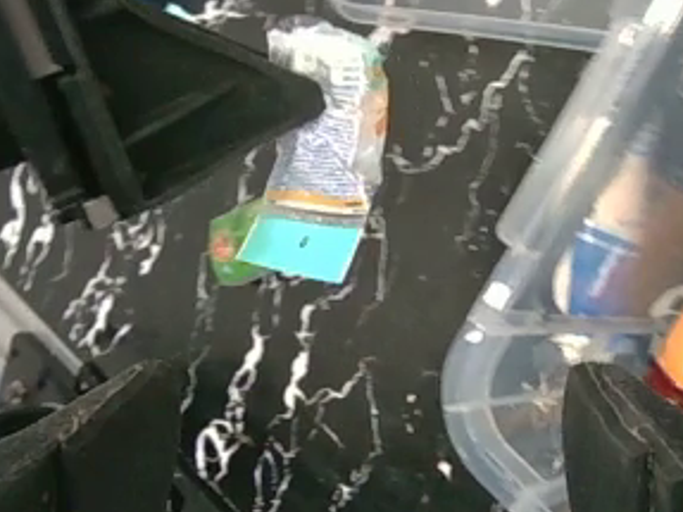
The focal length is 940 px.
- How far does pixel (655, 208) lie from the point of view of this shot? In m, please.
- Maybe 0.252 metres.
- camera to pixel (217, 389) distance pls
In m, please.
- Roughly 0.498 metres from the viewpoint.
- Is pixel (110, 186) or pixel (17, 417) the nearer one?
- pixel (110, 186)
